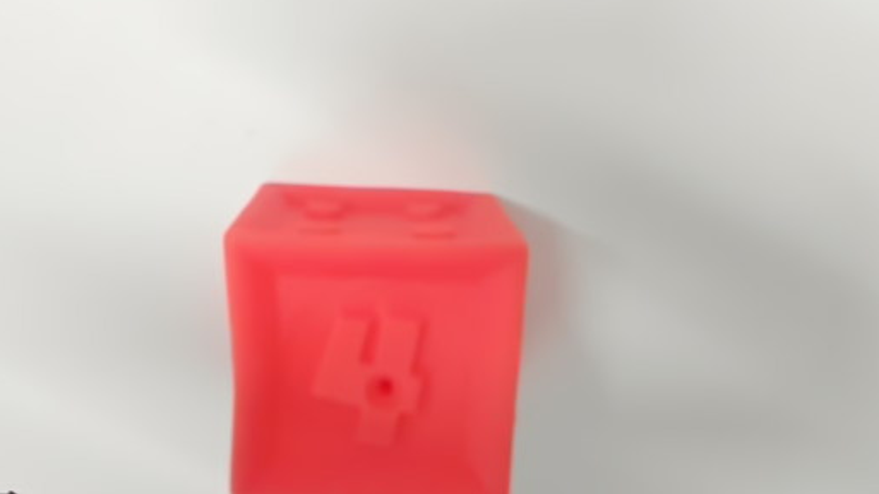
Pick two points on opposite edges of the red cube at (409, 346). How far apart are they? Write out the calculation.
Physical span ≈ 5.2 cm
Edge pixels: (234, 342), (520, 350)
Span in pixels = sqrt((520 - 234)^2 + (350 - 342)^2) = 286 px
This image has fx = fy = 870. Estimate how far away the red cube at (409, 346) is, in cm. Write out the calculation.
Depth = focal length * physical span / span in pixels = 870 * 5.2 / 286 = 15.8 cm
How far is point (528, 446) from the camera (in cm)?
21.7
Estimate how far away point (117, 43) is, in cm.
18.7
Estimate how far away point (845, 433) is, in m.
0.216
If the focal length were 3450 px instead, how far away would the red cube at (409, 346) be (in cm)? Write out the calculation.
Depth = focal length * physical span / span in pixels = 3450 * 5.2 / 286 = 62.7 cm
